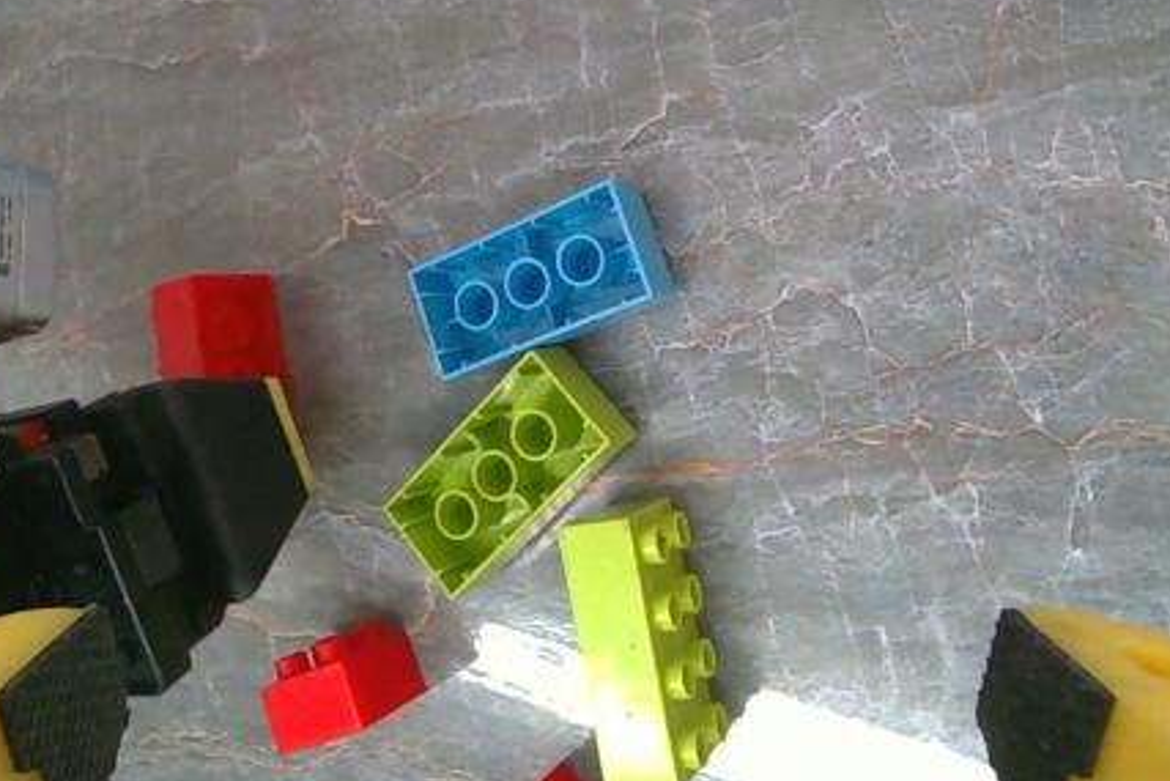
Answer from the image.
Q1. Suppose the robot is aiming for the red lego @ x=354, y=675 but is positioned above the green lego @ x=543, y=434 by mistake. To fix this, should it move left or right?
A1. Left.

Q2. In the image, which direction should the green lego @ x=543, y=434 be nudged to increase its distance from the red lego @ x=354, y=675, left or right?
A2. Right.

